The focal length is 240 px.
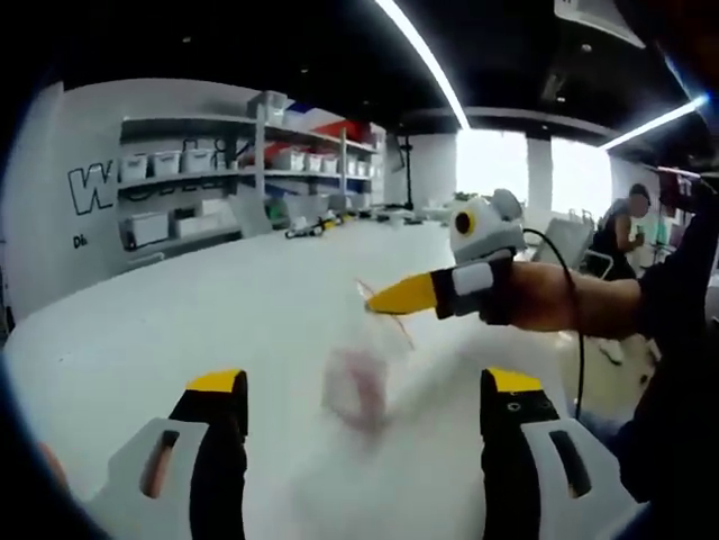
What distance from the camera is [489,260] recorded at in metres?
0.187

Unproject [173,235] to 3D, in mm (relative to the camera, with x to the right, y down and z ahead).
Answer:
(-1800, -328, 1697)

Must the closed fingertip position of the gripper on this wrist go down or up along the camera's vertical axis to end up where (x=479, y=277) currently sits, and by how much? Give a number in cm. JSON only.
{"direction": "up", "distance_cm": 4.5}

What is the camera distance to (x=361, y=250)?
2.513 feet

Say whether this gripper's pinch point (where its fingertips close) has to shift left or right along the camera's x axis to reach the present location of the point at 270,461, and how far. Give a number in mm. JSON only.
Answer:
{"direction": "left", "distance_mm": 68}

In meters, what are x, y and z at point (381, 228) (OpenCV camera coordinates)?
(0.090, -0.220, 1.247)

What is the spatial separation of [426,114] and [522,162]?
2329mm

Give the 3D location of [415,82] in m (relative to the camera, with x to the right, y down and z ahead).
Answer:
(0.841, -3.105, 2.972)

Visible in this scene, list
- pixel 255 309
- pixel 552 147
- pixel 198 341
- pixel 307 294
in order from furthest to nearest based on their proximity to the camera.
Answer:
pixel 552 147
pixel 307 294
pixel 255 309
pixel 198 341

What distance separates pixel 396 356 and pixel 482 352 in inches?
4.22

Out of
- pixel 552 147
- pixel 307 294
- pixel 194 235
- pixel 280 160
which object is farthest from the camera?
pixel 552 147

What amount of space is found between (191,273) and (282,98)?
2544mm

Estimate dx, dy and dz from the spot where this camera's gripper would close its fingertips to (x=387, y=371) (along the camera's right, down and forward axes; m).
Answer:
(0.026, 0.056, 0.110)

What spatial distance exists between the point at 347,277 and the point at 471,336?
30.6 cm

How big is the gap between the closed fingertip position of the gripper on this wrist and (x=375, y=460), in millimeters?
89

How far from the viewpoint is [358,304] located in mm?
392

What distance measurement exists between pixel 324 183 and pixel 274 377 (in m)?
3.682

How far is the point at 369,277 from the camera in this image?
1.709 feet

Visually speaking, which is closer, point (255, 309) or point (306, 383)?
point (306, 383)

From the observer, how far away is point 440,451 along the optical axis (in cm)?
13.5

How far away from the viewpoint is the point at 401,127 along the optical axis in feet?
15.888

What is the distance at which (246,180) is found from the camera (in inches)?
90.50

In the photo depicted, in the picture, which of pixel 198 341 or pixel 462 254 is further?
pixel 198 341

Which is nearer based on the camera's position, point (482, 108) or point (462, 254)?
point (462, 254)

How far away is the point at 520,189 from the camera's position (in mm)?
4062

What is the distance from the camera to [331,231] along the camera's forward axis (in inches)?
47.61

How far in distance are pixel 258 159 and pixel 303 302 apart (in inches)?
89.46
